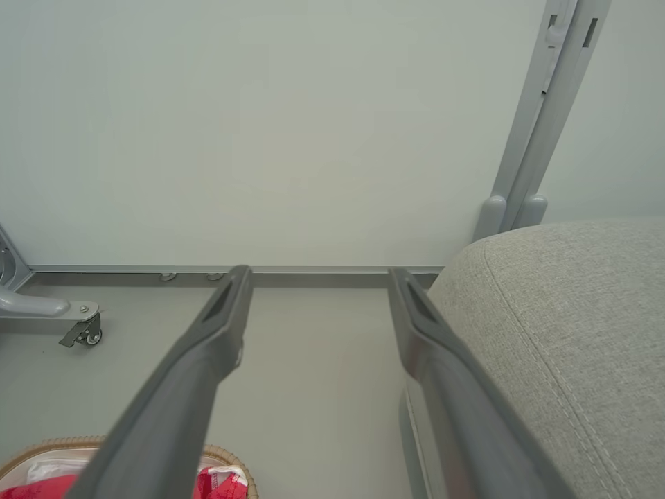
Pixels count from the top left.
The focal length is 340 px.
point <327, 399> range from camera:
554 millimeters.
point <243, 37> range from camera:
455 millimeters.
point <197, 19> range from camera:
439 millimeters.
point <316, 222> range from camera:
640 millimeters.
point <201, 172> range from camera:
574 millimeters.
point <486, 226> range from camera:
633 millimeters.
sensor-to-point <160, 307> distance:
711 millimeters.
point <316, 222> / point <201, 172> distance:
223 millimeters.
